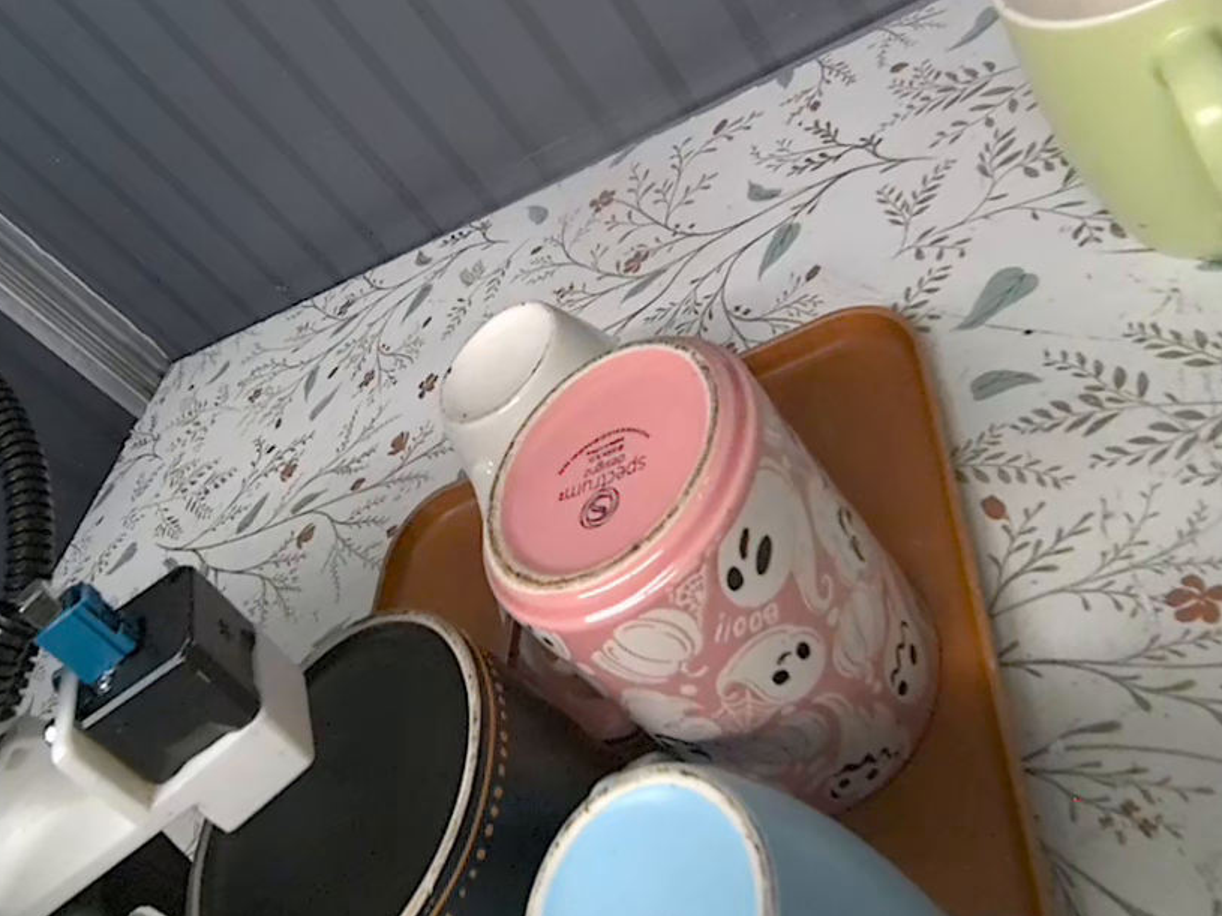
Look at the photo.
After an up-down flip of the picture, where would the pink mug seen at (684, 558) sit relative to the light green mug seen at (1204, 65): left or right?
Options: left | right
Answer: left
In image terms, which way, right or left, should the gripper shift to go from the light green mug seen at (1204, 65) over to the pink mug seen at (684, 558)?
Options: left | right
Answer: left
Tearing strips off a print of this image starting at its top, which of the pink mug seen at (684, 558) or the light green mug seen at (1204, 65) is torn away first?
Options: the pink mug | the light green mug
Answer: the light green mug
A scanner reads this picture one horizontal line at a time, beginning with the top line. Which of the pink mug seen at (684, 558) or the light green mug seen at (1204, 65) does it reach first?
Options: the light green mug | the pink mug
Answer: the light green mug
